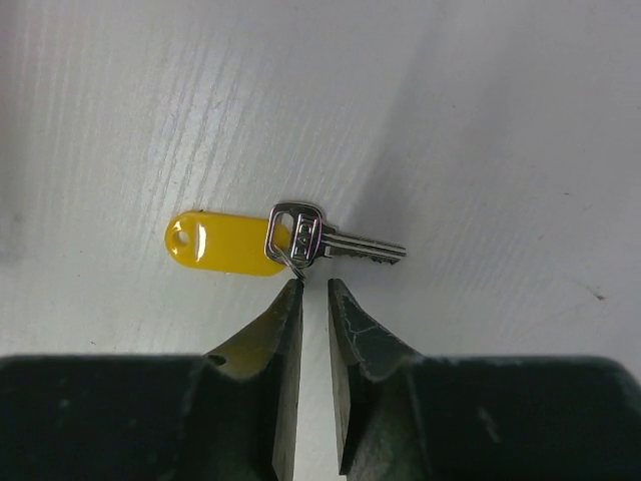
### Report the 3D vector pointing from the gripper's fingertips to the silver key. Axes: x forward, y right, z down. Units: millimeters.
(-3, 0, -18)

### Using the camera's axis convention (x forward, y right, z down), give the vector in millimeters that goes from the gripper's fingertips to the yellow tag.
(1, -40, -17)

